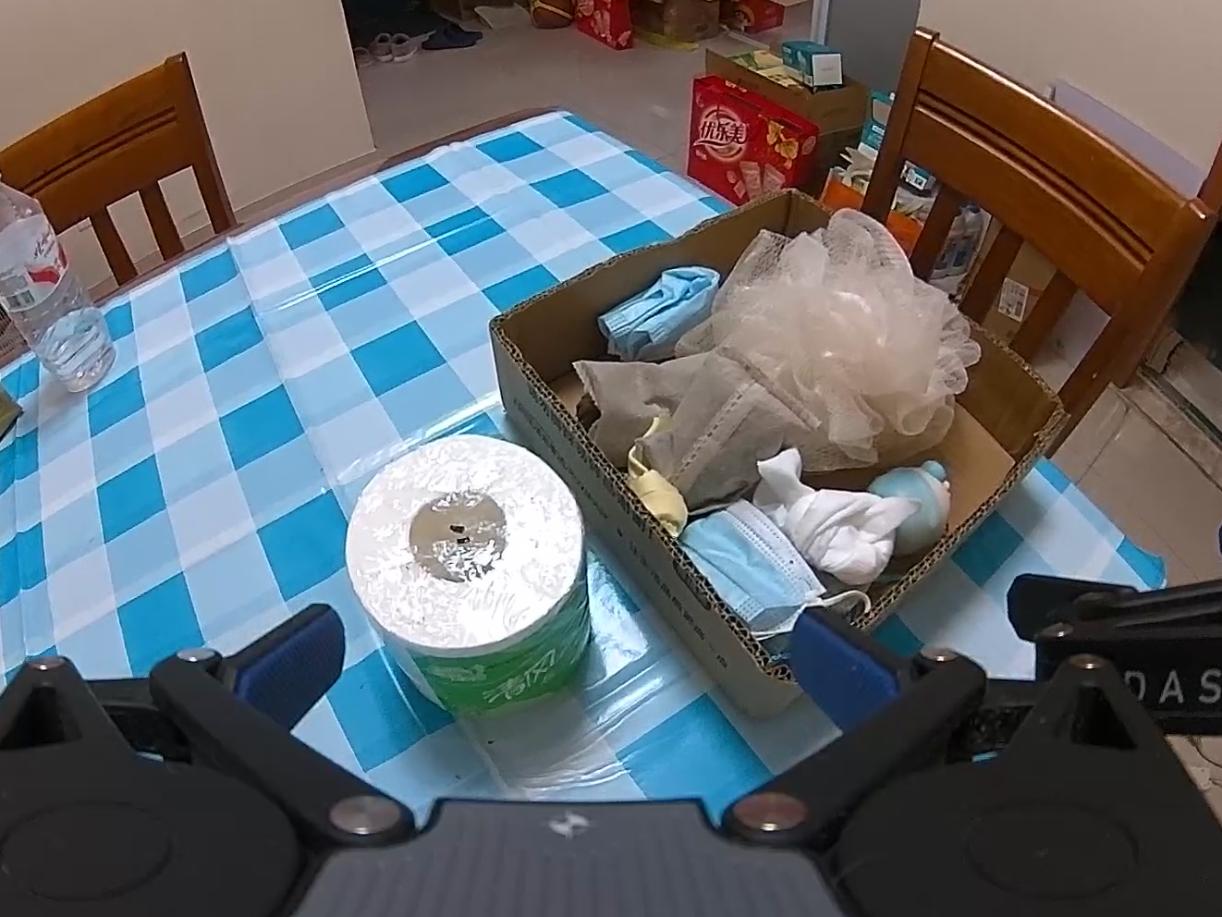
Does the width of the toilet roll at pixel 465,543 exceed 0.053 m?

yes

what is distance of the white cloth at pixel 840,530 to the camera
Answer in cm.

30.4

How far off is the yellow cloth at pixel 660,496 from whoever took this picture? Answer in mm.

333

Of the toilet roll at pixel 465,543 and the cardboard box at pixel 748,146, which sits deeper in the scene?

cardboard box

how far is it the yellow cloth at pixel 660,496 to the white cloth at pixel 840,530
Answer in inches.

3.5

